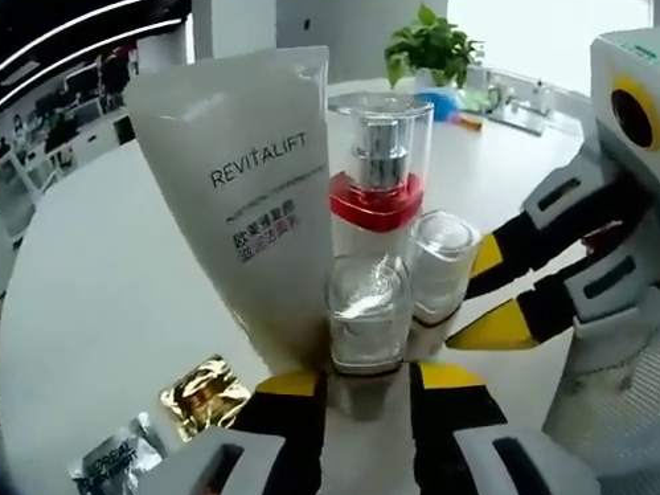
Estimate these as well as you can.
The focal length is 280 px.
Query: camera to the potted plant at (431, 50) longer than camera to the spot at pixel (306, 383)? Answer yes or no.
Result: yes
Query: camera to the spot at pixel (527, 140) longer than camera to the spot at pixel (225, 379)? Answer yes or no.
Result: yes
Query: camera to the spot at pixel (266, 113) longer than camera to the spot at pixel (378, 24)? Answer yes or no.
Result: no
